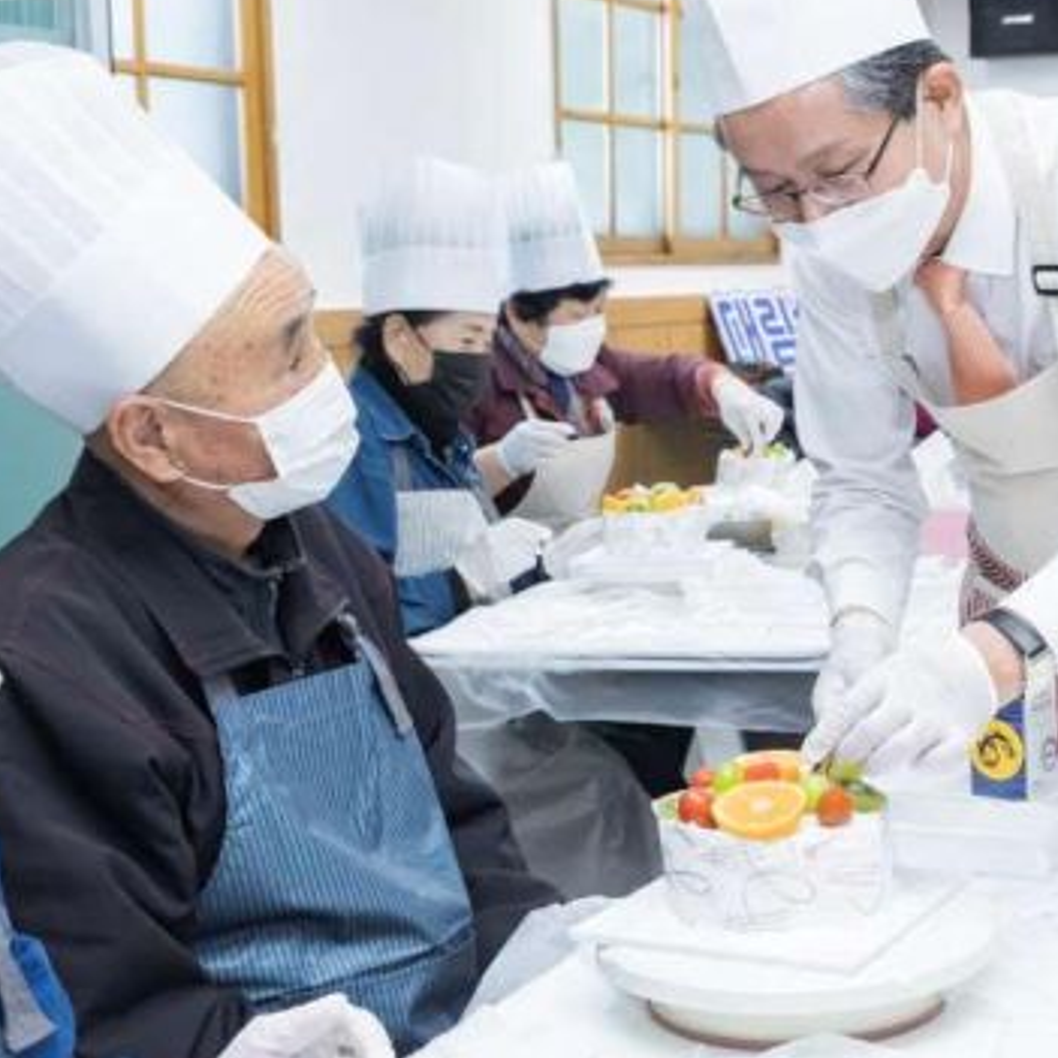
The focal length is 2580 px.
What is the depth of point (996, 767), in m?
2.120
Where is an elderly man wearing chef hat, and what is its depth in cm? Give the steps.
Pixel: (188, 595)
Edges: (16, 43), (396, 1038)
Apparent size = √((396 − 16)² + (1038 − 43)²) = 1065 px
True size ≈ 84.0 cm
Distance from the camera = focal length × true size ÷ apparent size = 2580 × 84.0 ÷ 1065 = 203.5 cm
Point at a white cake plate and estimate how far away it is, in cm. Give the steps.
Pixel: (809, 990)
Edges: (619, 990), (990, 963)
Apparent size = √((990 − 619)² + (990 − 963)²) = 372 px
True size ≈ 24.1 cm
Distance from the camera = focal length × true size ÷ apparent size = 2580 × 24.1 ÷ 372 = 167.1 cm
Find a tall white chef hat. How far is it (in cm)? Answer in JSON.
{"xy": [55, 227], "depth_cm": 203.4}
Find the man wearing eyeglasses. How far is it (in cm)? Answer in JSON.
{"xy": [993, 348], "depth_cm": 232.3}
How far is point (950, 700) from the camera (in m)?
1.985
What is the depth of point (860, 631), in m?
2.340
